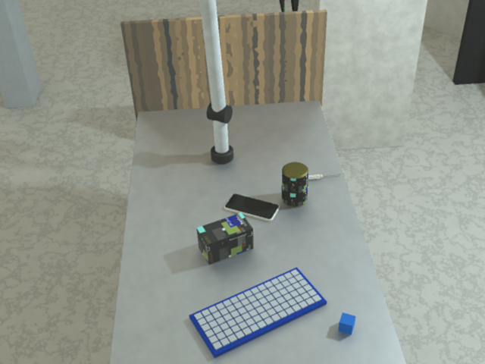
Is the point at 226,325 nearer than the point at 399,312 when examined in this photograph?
Yes

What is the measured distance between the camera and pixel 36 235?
8.707ft

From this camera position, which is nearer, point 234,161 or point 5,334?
point 234,161

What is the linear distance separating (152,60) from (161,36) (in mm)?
94

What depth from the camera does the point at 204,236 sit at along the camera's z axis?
1553 millimetres

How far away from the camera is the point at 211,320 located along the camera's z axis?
1.414 metres

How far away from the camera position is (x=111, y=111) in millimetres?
3441

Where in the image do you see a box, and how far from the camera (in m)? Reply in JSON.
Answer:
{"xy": [225, 238], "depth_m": 1.546}

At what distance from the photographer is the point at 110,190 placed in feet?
9.452

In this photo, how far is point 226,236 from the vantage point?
1550 mm

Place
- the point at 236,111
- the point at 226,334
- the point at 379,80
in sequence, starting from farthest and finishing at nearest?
the point at 379,80, the point at 236,111, the point at 226,334

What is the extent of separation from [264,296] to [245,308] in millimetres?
58

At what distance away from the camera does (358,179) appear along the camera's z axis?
2.891m

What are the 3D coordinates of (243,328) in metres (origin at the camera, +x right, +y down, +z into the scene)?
(0.003, 0.334, 1.394)

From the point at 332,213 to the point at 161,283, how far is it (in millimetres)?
517

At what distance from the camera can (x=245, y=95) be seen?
7.086ft

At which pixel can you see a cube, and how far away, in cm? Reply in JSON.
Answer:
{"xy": [346, 323], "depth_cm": 137.7}

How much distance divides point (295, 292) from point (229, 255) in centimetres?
21.2

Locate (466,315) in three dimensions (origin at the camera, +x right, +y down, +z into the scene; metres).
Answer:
(0.820, 0.490, 2.244)
